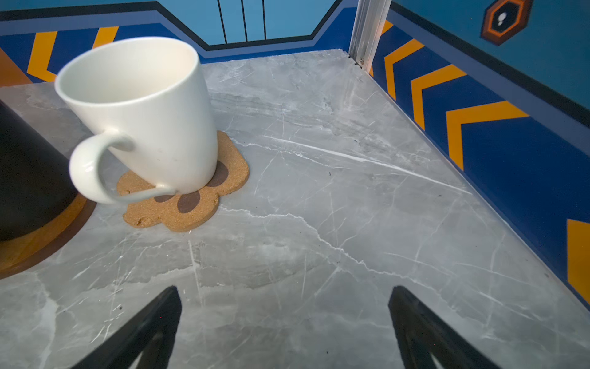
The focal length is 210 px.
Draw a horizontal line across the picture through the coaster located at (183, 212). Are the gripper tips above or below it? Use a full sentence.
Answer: In the picture, the gripper tips are below the coaster located at (183, 212).
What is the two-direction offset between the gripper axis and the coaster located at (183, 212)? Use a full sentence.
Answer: To line the gripper up with the coaster located at (183, 212) in its own frame, it should move 98 mm to the left and 20 mm down.
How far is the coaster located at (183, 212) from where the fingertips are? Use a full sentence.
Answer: Distance from the claw tips to the coaster located at (183, 212) is estimated at 137 mm.
